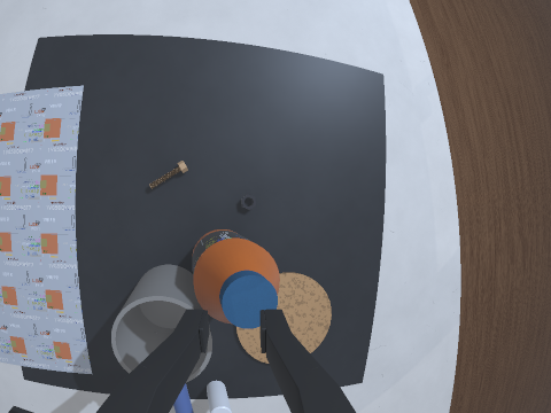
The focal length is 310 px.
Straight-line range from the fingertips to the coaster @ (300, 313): 185 mm.
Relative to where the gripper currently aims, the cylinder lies 24 mm to the left and 148 mm down.
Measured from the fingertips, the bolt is 174 mm away.
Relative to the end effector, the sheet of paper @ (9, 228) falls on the left.
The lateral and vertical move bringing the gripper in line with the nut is 12 mm to the right and 28 mm up.
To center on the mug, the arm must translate left.
